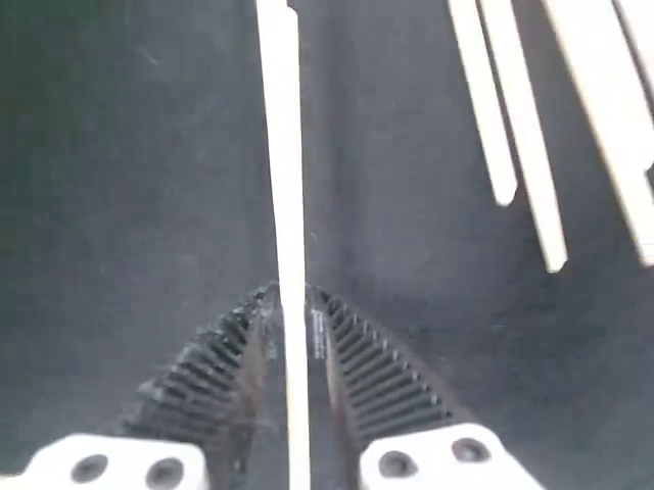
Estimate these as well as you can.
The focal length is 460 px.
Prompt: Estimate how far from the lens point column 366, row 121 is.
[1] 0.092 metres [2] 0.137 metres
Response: 2

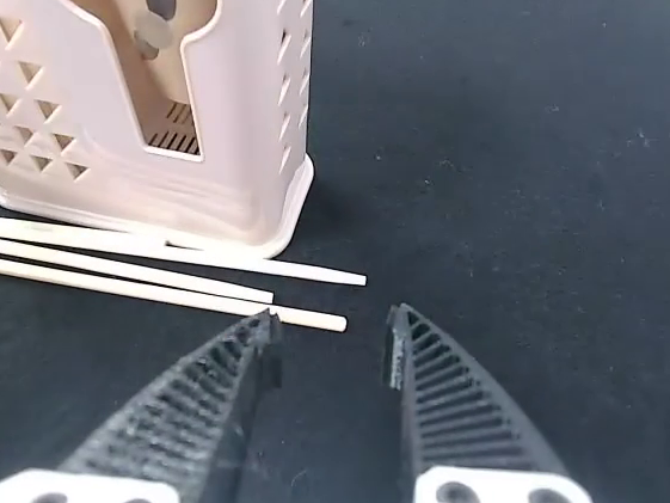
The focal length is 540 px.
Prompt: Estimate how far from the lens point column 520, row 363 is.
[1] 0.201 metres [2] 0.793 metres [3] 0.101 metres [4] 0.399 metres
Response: 1

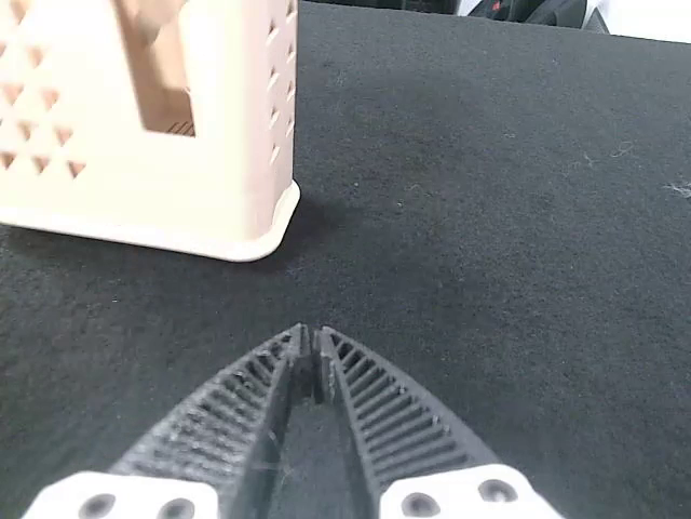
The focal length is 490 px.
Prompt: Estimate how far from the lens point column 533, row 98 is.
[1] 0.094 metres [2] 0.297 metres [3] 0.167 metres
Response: 2

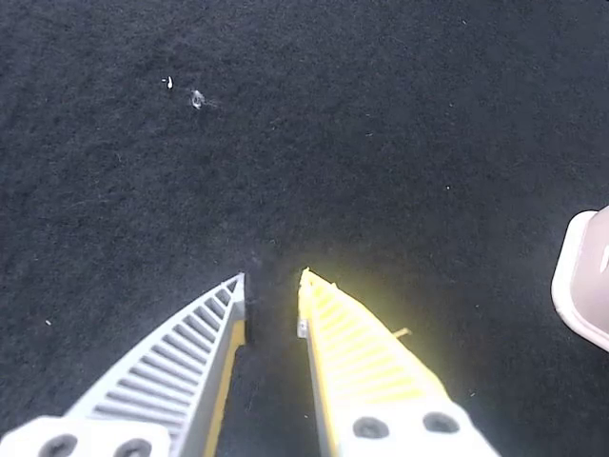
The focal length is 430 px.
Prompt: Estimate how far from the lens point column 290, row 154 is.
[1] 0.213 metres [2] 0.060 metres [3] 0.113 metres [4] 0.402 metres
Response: 1

